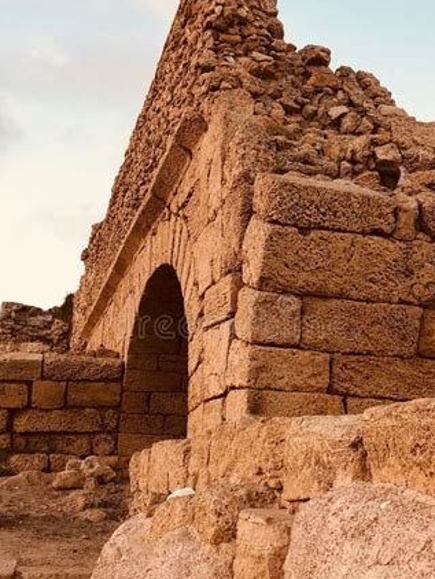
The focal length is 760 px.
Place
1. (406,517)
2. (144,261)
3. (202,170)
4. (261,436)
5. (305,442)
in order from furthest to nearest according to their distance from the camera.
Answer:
(144,261) → (202,170) → (261,436) → (305,442) → (406,517)

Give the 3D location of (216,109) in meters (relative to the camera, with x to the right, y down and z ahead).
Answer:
(-0.01, -1.27, 5.41)

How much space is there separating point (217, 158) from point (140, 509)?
94.2 inches

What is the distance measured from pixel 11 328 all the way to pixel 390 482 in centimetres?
1689

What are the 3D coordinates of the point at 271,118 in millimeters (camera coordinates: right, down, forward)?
(390, -1242, 5569)

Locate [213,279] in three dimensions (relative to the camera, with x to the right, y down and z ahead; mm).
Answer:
(-27, -70, 5195)

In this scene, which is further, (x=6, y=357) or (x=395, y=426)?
(x=6, y=357)

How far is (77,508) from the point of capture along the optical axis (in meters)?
7.16

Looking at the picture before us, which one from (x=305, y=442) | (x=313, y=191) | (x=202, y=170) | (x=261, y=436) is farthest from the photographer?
(x=202, y=170)

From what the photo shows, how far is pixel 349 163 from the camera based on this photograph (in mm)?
5223

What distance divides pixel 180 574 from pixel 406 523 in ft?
3.57

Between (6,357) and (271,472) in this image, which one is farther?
(6,357)

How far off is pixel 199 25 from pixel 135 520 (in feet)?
15.0

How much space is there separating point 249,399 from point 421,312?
1.24m

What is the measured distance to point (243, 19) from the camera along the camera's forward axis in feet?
20.7

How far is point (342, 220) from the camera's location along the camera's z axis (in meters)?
4.52

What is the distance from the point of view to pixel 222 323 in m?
4.85

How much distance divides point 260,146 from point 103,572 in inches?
109

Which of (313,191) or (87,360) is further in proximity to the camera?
(87,360)

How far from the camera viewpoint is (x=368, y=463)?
1.94 meters

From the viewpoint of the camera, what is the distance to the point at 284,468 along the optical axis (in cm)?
247

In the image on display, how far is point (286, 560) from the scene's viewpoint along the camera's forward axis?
2021mm

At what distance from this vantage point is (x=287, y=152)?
5099 mm
